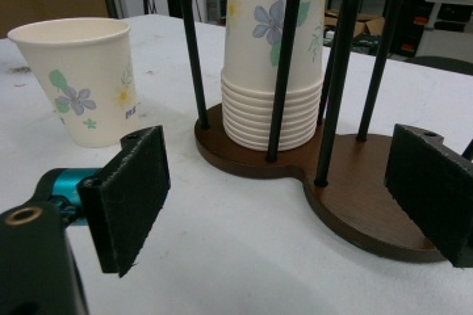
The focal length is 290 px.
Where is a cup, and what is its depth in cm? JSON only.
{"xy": [75, 49], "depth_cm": 17.2}
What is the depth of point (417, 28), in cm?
219.9
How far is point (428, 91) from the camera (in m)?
0.318
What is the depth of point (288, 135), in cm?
19.4
